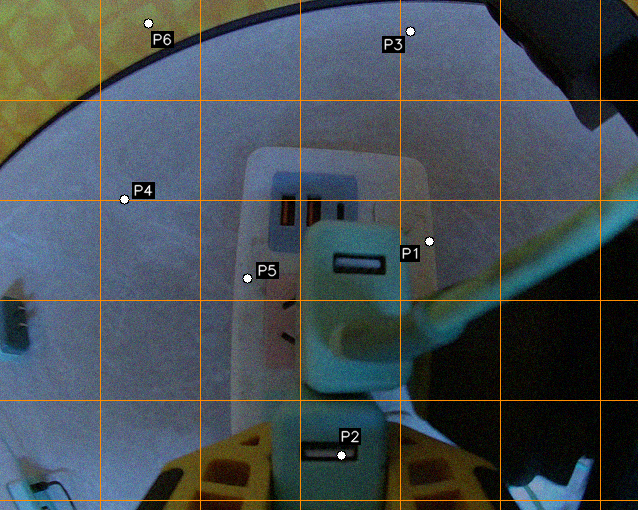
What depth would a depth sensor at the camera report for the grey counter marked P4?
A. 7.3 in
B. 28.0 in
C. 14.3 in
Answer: A.
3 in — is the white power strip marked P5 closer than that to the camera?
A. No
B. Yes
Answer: A.
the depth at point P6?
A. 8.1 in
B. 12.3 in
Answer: A.
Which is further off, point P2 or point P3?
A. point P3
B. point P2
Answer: A.
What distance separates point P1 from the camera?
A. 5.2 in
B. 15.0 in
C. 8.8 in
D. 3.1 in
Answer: A.
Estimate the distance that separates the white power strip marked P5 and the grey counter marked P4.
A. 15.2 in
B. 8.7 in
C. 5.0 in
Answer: C.
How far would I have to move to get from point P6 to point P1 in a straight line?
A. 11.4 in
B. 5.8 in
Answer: A.
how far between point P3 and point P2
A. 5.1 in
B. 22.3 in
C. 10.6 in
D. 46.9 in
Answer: C.
